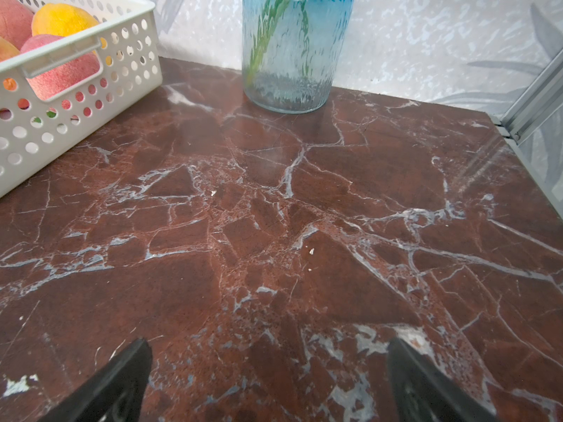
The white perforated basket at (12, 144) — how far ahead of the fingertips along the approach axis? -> 5.2 inches
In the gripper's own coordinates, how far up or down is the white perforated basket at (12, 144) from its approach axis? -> 1.9 inches up
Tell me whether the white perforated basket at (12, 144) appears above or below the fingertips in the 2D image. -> above
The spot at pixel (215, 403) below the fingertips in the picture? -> yes
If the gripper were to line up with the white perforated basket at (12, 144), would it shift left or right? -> left
